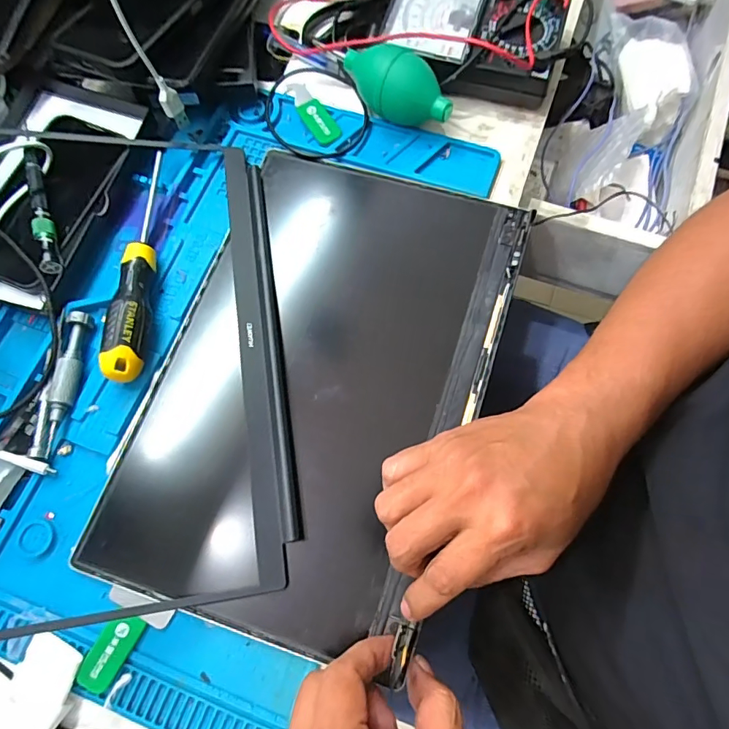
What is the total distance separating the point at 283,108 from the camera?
1.422ft

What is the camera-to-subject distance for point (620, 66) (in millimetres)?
494

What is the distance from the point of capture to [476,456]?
0.783 feet

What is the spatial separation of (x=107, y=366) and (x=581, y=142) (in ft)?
1.631

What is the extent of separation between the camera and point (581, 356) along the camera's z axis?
0.943 feet

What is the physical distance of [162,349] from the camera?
34.2 cm

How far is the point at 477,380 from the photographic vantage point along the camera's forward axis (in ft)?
1.053

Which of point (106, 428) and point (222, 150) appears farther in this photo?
point (222, 150)

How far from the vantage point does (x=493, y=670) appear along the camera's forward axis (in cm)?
38.5

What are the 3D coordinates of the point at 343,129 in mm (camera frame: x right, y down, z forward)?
(-17, -201, 413)

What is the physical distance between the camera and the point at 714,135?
418 mm

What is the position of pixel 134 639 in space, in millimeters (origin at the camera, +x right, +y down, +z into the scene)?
(-145, 175, 273)

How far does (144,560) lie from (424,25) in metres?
0.769

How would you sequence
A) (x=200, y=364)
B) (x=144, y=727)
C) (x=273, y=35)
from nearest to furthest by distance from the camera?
(x=144, y=727) < (x=273, y=35) < (x=200, y=364)

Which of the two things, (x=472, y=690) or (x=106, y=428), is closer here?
(x=106, y=428)

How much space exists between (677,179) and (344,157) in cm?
32.7

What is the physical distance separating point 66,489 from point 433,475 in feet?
0.840

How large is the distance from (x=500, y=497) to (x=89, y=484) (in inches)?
10.89

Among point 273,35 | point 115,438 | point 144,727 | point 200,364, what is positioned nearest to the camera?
point 144,727

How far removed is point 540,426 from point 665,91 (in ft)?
1.347

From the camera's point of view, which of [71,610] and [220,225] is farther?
[220,225]

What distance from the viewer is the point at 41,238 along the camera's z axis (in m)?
0.349

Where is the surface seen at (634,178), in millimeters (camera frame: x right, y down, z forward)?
(283, -191, 485)
